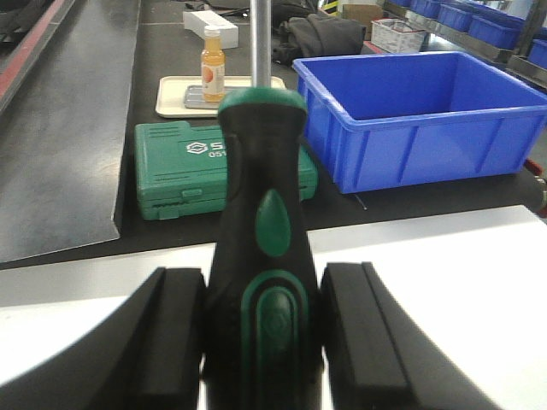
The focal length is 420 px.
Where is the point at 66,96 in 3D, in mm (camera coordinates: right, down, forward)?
(-536, -246, 1154)

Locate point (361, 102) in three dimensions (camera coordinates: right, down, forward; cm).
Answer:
(25.9, -22.6, 112.8)

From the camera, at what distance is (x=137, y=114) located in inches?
44.47

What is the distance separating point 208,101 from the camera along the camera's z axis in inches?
47.13

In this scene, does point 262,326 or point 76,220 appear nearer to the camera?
point 262,326

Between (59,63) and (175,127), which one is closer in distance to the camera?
(175,127)

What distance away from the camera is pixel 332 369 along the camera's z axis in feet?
0.304

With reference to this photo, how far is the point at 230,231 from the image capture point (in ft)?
0.355

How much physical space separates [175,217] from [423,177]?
1.712 ft

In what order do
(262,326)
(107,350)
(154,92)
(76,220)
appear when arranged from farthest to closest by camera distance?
(154,92) > (76,220) > (262,326) > (107,350)

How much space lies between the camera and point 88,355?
0.078 m

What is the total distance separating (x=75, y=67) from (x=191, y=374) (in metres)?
1.435

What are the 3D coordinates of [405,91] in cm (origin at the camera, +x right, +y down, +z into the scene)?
(38.1, -25.6, 114.4)

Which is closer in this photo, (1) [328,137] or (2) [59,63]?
(1) [328,137]

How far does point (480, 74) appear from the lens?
105.8 centimetres

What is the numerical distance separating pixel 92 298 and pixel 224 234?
0.661 metres

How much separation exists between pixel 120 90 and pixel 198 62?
0.387 metres

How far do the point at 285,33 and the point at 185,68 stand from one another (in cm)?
40.6

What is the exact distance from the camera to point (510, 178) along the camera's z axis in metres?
0.964

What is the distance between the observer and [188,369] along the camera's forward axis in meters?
0.083

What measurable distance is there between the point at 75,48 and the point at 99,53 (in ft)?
0.375

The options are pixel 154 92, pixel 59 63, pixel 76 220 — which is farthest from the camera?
pixel 59 63

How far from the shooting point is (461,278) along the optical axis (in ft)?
2.499
